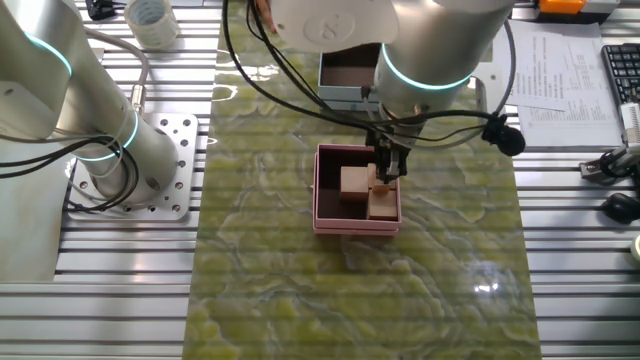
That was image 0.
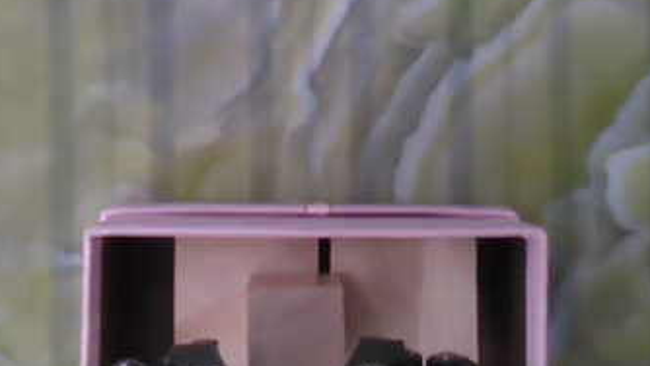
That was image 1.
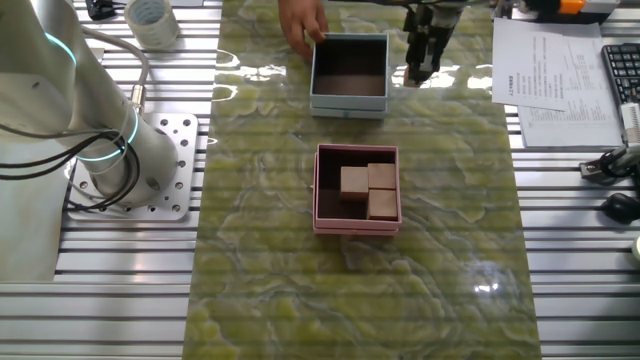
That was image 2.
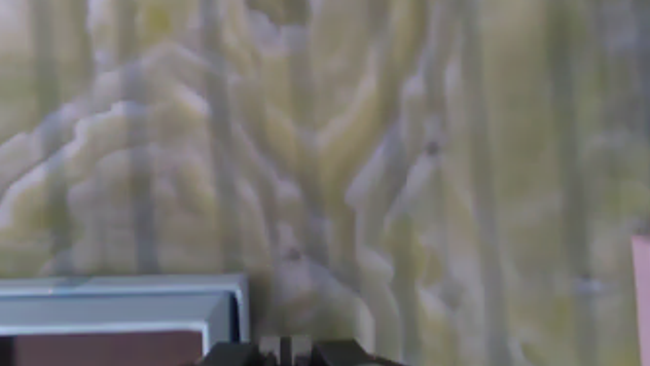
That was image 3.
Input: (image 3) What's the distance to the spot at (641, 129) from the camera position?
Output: about 40.4 cm
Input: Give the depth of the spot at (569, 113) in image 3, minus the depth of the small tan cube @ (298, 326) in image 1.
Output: 13.5 cm
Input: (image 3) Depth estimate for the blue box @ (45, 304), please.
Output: about 37.8 cm
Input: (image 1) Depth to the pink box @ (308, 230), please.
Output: about 28.0 cm
